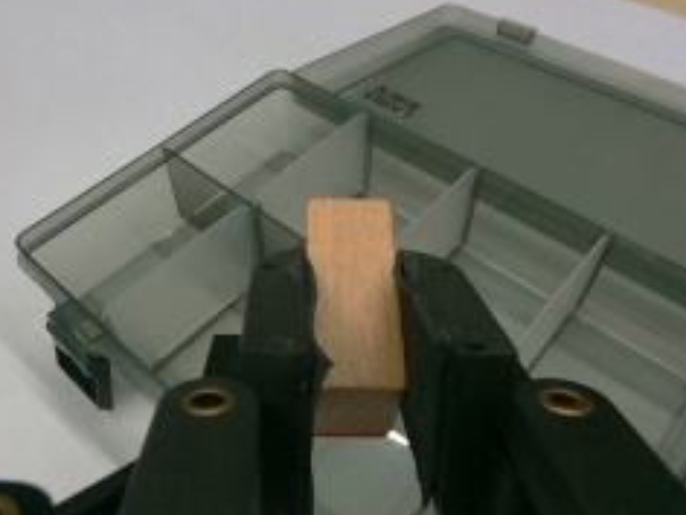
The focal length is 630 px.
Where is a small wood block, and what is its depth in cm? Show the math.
Location: (356, 327)
Edges: (349, 200), (361, 435)
Apparent span = √((361 - 349)² + (435 - 200)²) = 235 px
Physical span ≈ 3.6 cm
Distance = focal length · physical span / apparent span = 630 · 3.6 / 235 = 9.7 cm
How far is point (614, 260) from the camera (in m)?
0.202
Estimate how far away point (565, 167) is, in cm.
27.3
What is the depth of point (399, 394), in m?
0.086
